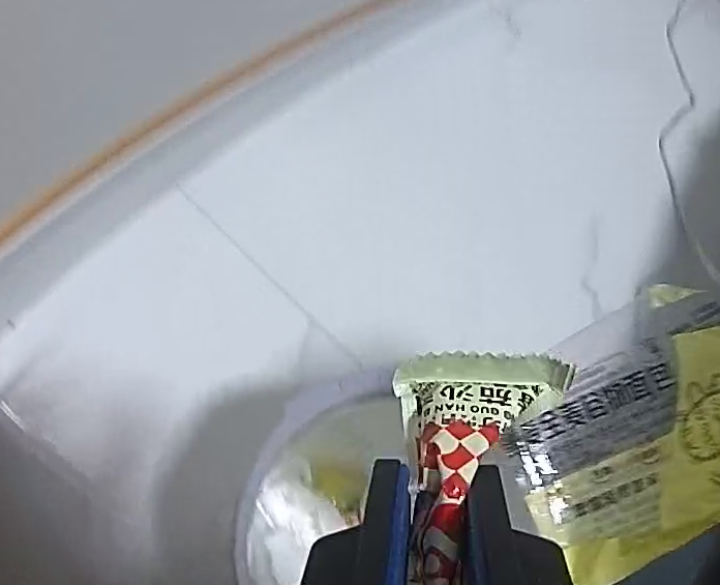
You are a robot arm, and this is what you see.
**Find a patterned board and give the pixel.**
There isn't a patterned board in this view.

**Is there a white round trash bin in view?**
yes

